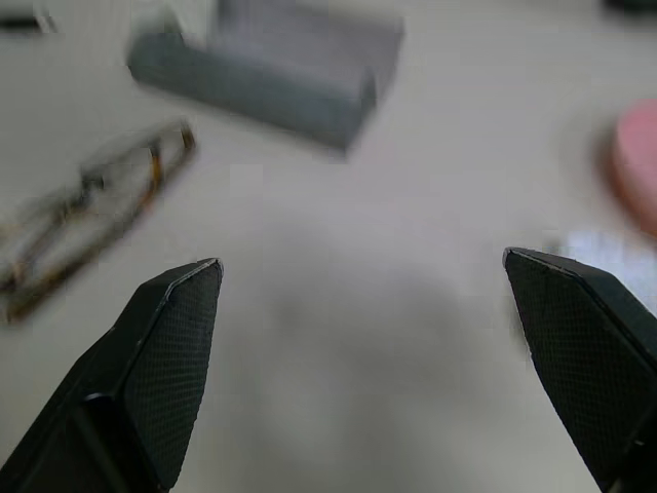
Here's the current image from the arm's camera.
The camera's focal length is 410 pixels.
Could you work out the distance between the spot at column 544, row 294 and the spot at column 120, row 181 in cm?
My estimate is 22.0 cm.
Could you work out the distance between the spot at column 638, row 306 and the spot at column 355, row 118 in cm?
My estimate is 23.0 cm.
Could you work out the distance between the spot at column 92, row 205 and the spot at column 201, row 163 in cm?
My estimate is 6.4 cm.
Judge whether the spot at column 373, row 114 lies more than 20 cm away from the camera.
yep
